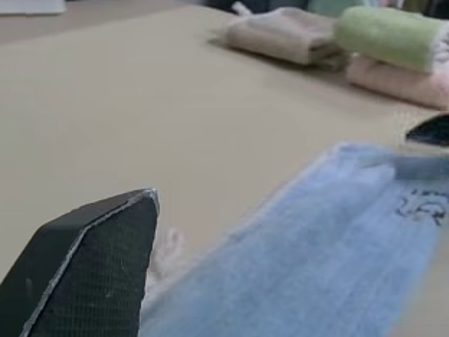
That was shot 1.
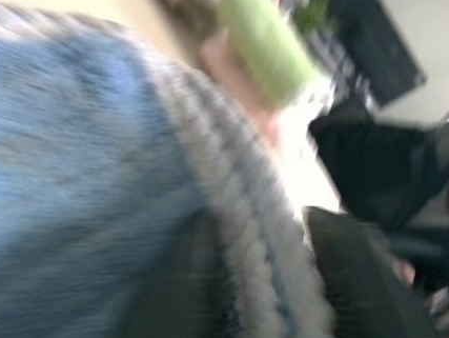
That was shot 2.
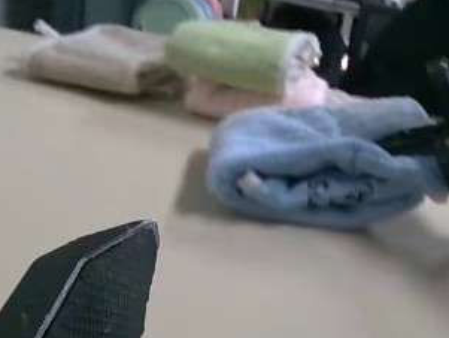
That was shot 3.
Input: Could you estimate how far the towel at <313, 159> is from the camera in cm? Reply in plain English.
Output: About 38.2 cm from the camera.
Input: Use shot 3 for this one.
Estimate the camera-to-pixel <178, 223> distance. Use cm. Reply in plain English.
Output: I'd say 36.0 cm.
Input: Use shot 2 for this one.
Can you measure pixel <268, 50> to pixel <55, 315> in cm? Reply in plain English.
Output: It's about 32.6 cm.
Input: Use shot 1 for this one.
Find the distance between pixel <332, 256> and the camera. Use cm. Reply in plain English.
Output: Approximately 29.1 cm.
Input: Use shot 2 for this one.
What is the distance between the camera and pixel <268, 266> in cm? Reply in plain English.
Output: Maybe 7.9 cm.
